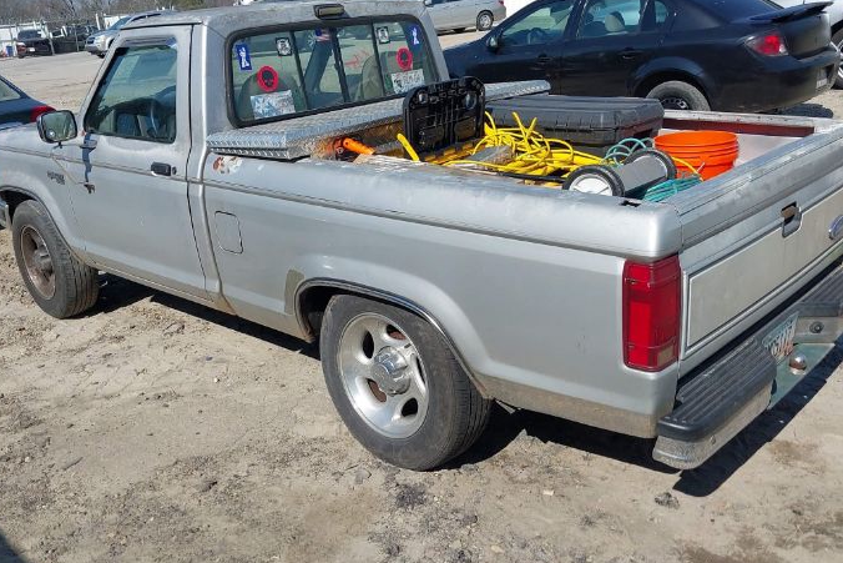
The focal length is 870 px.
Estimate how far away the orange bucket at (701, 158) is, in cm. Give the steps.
Edges: (654, 146), (738, 146)
True span: about 37.2 cm
Apparent span = 738 - 654 = 84 px
Distance from the camera = focal length * true span / apparent span = 870 * 37.2 / 84 = 385.3 cm
